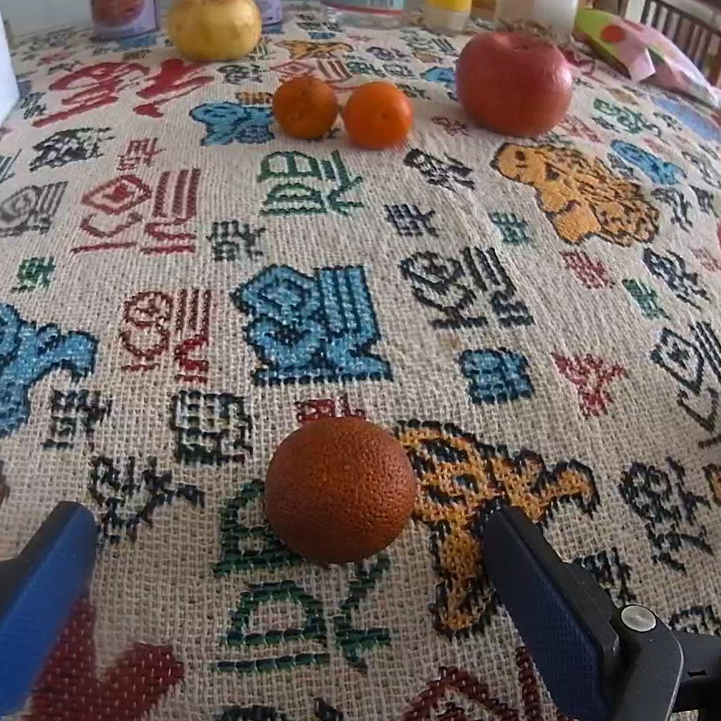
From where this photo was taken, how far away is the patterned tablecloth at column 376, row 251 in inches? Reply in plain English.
6.9 inches.
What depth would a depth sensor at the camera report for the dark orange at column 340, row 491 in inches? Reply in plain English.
Close to 3.7 inches.
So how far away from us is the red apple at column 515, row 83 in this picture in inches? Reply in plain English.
It's roughly 8.3 inches from the lens.
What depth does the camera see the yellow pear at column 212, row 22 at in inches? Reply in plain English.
Close to 11.0 inches.
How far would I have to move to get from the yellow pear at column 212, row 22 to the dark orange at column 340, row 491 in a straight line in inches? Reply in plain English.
Looks like 12.5 inches.
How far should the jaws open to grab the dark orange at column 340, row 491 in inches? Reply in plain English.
Around 1.2 inches, I'd say.
